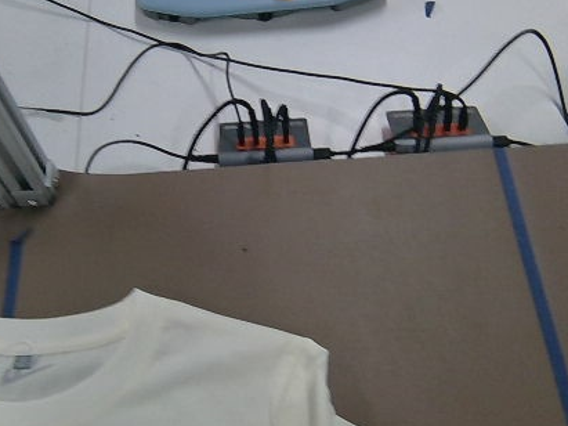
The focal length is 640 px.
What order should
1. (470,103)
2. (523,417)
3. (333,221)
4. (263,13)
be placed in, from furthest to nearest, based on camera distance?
(263,13)
(470,103)
(333,221)
(523,417)

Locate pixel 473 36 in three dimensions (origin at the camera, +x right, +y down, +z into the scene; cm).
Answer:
(21.3, -20.0, 75.3)

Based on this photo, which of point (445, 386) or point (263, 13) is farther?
point (263, 13)

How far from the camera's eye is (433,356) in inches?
18.17

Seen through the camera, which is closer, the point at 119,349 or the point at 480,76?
the point at 119,349

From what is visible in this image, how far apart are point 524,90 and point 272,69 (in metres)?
0.27

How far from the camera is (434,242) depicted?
1.662 feet

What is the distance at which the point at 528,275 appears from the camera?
19.41 inches

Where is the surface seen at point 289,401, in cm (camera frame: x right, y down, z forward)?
(0.4, 13.1, 44.2)

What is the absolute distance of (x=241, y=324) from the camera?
470 millimetres

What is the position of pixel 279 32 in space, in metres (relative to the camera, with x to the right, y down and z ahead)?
(-0.006, -0.212, 0.758)

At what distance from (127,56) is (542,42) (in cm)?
47.1

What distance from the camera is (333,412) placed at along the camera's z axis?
1.427ft

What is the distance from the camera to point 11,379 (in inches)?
17.64

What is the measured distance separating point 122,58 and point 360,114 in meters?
0.28

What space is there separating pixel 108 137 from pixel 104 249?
0.22 metres

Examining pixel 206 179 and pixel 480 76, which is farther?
pixel 480 76

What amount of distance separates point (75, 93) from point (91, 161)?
100 millimetres

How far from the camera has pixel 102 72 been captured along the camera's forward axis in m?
0.73

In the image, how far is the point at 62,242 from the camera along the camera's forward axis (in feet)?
1.65

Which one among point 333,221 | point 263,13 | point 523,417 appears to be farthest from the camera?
point 263,13

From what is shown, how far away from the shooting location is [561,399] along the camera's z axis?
448 millimetres

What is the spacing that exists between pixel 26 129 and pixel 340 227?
0.828ft
